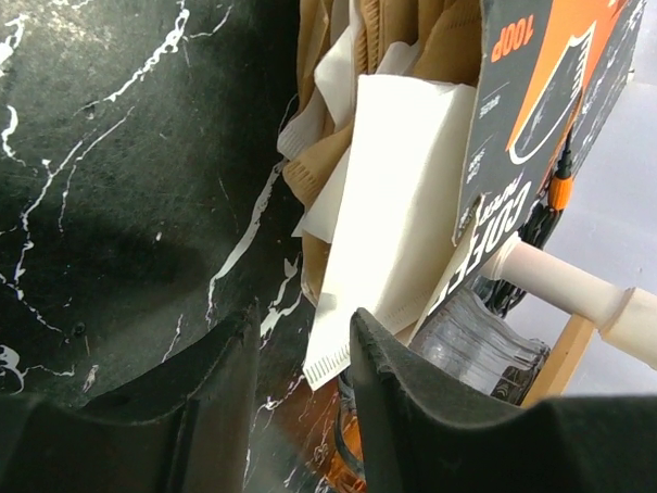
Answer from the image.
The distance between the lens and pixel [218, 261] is 15.2 centimeters.
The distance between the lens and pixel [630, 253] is 78.9 centimeters.
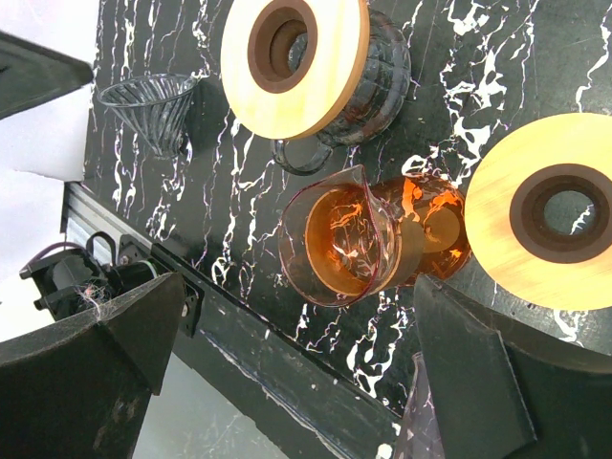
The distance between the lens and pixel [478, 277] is 30.6 centimeters.
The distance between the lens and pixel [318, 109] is 25.7 centimeters.
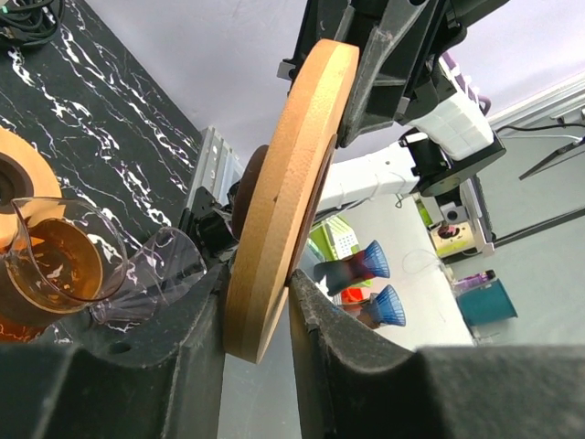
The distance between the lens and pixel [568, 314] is 241.3 centimeters.
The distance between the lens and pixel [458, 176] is 55.8 centimeters.
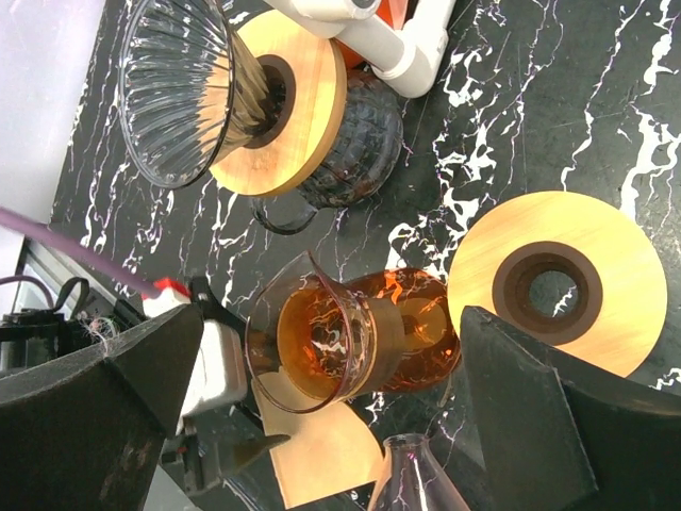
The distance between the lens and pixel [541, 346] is 10.3 centimeters.
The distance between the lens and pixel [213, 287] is 47.3 centimeters.
